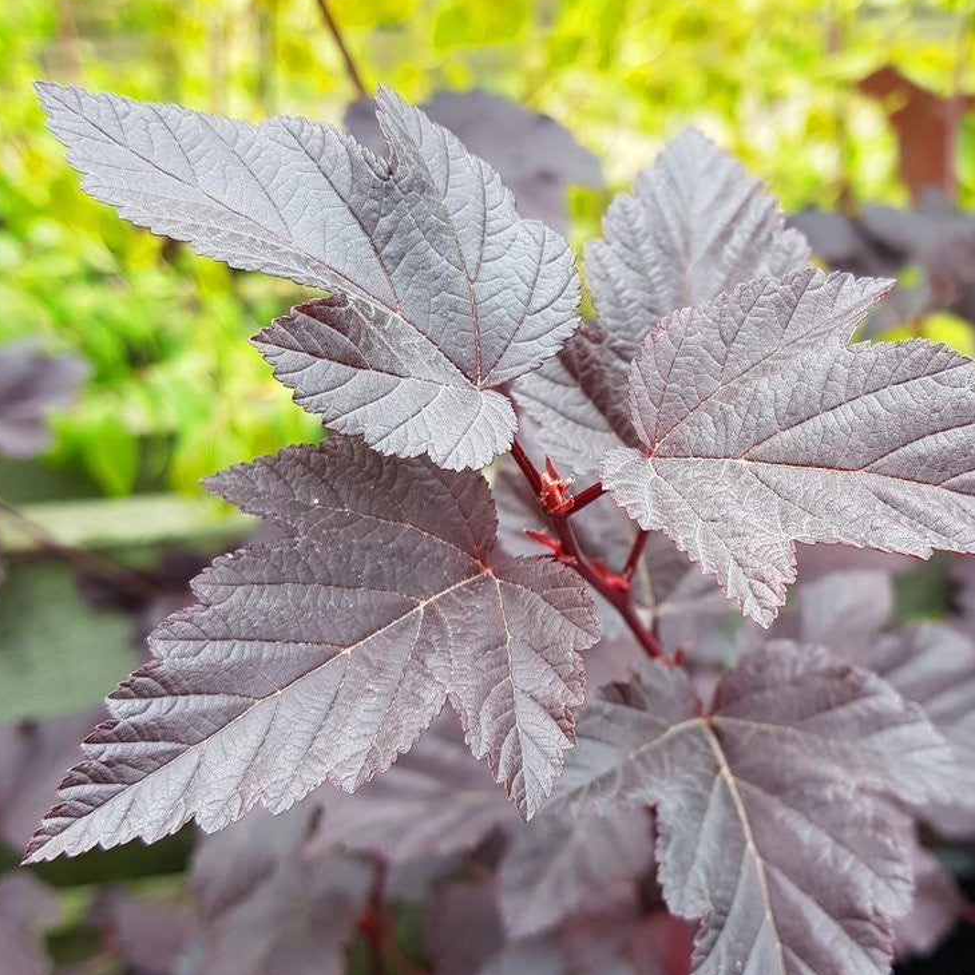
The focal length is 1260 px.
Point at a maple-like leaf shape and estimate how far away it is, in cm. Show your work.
Pixel: (337, 652)
Edges: (34, 837), (547, 559)
Apparent size = sqrt((547 - 34)^2 + (837 - 559)^2) = 583 px
Physical size: about 7.5 cm
Distance from the camera = focal length * physical size / apparent size = 1260 * 7.5 / 583 = 16.2 cm
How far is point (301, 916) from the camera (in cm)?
25.6
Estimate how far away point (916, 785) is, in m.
0.20
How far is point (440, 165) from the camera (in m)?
0.17
